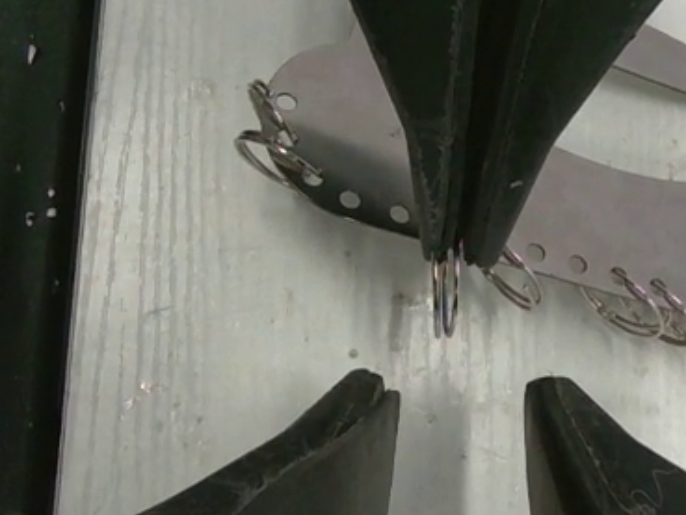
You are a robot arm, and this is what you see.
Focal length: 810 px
- Is the spot at x=391, y=316 less than 30cm from the camera? Yes or no?
- Yes.
- Guess how far the spot at x=127, y=460 is from the lens. Answer in centimeters. A rough figure will do.
- 18cm.
- whats closer to the camera the spot at x=460, y=92 or the spot at x=659, y=344
- The spot at x=460, y=92.
- what depth is the spot at x=331, y=283 at
Answer in centimeters. A rough figure will do.
- 19cm.
- I need to know if the spot at x=203, y=333 is closer than 10cm to the camera. Yes or no?
- No.
- does the spot at x=64, y=125 sit further than 10cm away from the lens
Yes or no?
- Yes.
